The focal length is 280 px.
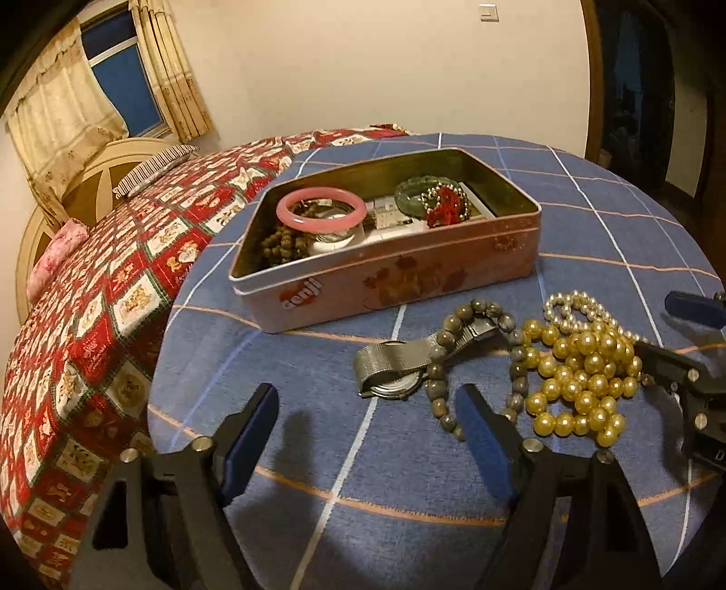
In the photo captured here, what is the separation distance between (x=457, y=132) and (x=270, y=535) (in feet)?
5.190

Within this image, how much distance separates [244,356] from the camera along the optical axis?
16.1 centimetres

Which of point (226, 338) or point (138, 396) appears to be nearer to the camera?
point (226, 338)

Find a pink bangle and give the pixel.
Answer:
[321, 212]

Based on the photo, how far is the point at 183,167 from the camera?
1107mm

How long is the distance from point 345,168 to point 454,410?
0.762 feet

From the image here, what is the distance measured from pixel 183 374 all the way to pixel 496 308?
0.629 feet

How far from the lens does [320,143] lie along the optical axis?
0.494m

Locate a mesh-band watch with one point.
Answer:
(393,370)

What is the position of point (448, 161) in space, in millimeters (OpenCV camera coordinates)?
(84, -154, 246)

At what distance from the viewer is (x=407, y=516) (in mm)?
87

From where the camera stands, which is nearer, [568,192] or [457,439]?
[457,439]

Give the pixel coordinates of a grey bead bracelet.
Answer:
(472,359)

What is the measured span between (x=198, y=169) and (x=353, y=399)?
109.7cm

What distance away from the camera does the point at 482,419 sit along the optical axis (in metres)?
0.084

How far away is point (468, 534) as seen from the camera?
0.252 ft

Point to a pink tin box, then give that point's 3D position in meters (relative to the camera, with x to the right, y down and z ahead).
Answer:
(409, 268), at (0.024, -0.025, 0.155)

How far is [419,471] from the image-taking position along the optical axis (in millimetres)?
103

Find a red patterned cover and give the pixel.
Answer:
(114, 282)

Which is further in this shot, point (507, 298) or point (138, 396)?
point (138, 396)

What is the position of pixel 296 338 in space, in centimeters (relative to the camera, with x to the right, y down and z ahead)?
(-4.3, 1.6, 17.2)

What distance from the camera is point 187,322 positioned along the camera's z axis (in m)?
0.191

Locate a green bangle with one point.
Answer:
[411,196]
